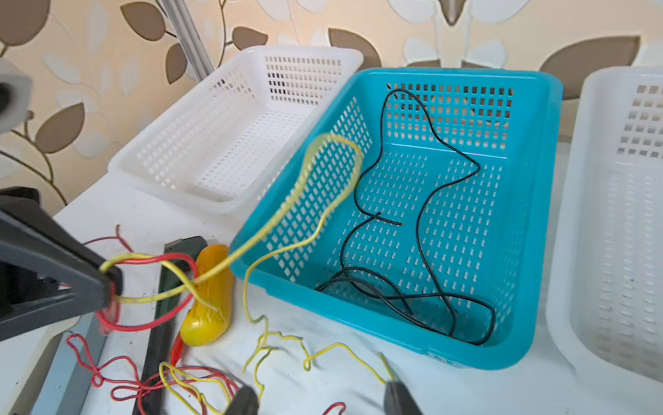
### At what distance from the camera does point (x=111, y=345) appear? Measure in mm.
~438 millimetres

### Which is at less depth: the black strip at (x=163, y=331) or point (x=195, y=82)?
the black strip at (x=163, y=331)

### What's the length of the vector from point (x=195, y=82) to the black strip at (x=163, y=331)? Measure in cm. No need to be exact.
~66 centimetres

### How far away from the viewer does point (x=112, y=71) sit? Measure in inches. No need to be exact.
~28 inches

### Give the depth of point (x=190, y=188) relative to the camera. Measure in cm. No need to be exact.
~60 centimetres

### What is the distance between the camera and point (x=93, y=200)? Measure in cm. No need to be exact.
~64 centimetres

